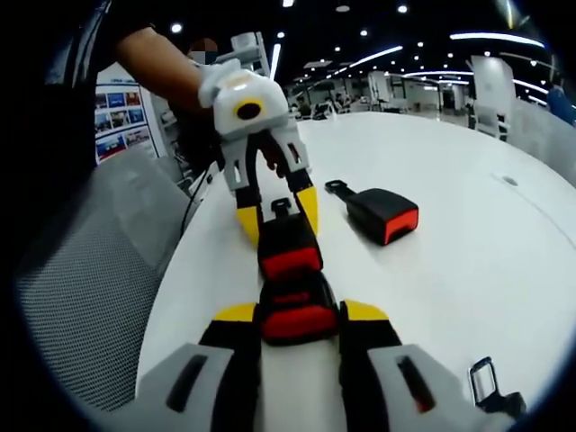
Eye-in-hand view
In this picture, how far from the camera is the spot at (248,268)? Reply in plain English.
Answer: The z-distance from the camera to the spot at (248,268) is 17.6 centimetres.
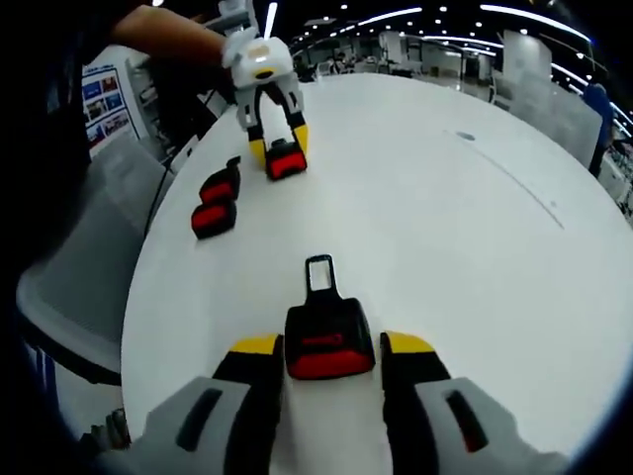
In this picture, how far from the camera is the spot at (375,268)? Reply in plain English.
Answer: The z-distance from the camera to the spot at (375,268) is 15.7 centimetres.
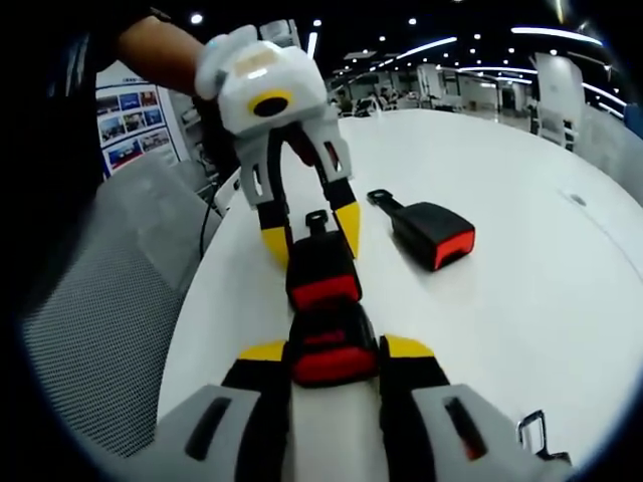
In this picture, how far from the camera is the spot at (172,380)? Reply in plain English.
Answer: The z-distance from the camera to the spot at (172,380) is 11.5 centimetres.
